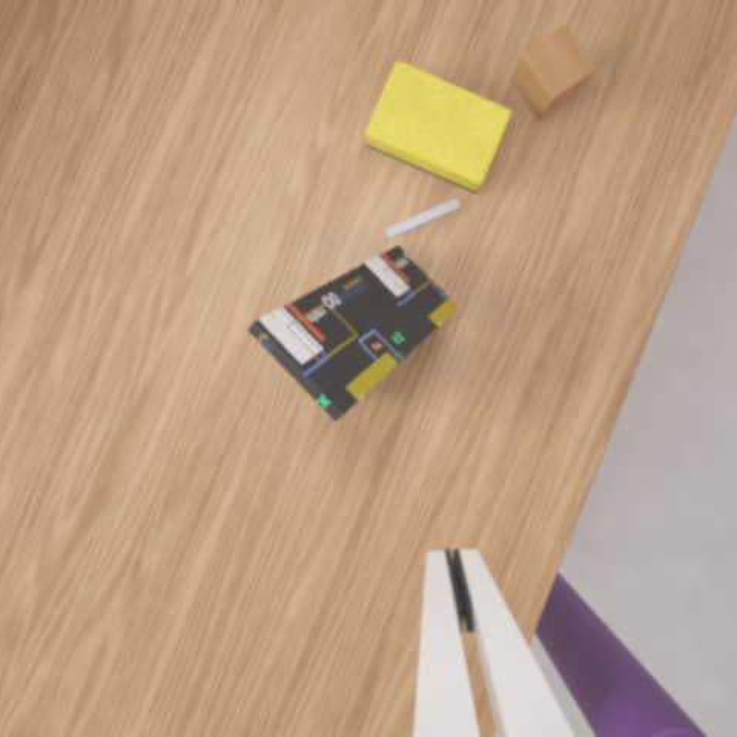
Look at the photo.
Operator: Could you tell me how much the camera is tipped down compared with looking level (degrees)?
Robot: Roughly 88°.
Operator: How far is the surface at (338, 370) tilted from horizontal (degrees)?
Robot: Roughly 54°.
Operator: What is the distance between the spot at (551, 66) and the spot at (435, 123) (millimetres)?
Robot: Roughly 110 mm.
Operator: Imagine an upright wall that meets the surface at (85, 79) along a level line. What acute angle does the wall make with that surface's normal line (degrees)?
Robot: Roughly 0°.
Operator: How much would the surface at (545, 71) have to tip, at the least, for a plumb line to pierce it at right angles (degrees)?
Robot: Roughly 1°.
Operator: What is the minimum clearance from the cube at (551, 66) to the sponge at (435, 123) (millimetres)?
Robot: Roughly 28 mm.
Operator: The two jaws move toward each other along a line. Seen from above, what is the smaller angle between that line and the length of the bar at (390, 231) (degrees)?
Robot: Roughly 22°.
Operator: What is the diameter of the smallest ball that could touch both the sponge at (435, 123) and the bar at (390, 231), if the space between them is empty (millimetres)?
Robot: Roughly 12 mm.
